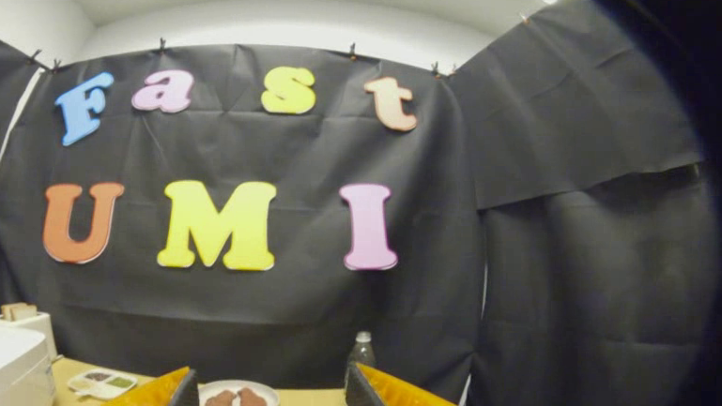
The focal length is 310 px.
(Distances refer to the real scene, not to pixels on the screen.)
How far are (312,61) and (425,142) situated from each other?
22.56 inches

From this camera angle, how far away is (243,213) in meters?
0.846

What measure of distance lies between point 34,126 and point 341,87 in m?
1.191

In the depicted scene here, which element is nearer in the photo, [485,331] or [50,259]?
[50,259]

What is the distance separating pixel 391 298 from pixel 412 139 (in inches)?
25.01

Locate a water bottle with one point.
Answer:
(359, 351)

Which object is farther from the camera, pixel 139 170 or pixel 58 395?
pixel 139 170

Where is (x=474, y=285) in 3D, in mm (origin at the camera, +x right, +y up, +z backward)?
(413, -295, -967)

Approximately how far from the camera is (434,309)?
0.914 meters

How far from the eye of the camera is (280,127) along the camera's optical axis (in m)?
0.971

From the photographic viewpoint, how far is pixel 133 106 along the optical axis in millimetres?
810

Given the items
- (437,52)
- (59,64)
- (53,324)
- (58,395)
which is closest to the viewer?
(58,395)

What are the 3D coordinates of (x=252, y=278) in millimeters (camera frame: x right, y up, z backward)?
(-304, -240, -785)

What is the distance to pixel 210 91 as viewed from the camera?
937 millimetres

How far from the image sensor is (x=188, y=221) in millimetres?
780

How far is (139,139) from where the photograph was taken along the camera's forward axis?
795 millimetres

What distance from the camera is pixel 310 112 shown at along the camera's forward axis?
102.8cm

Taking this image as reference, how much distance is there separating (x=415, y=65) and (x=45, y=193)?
161.9 cm

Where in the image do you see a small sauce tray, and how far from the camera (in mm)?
(100, 382), 368 mm
